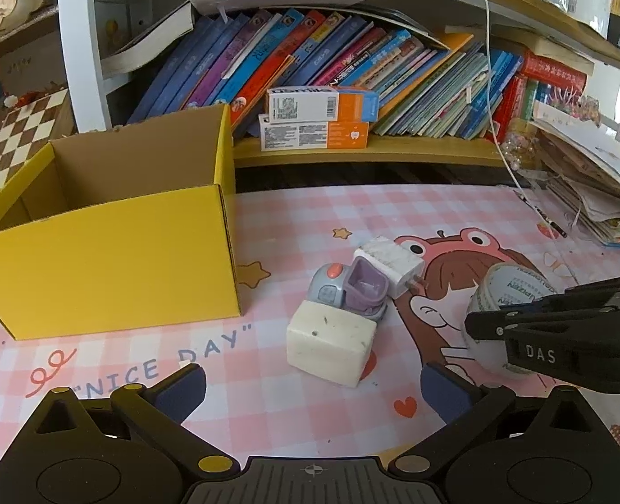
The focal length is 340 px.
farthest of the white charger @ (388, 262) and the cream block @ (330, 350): The white charger
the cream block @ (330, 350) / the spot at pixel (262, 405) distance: 2.4 inches
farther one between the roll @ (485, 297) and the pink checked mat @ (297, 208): The pink checked mat
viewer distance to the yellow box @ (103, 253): 7.8 inches
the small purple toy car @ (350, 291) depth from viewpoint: 9.2 inches
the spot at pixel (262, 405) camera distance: 8.1 inches
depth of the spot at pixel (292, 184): 18.1 inches
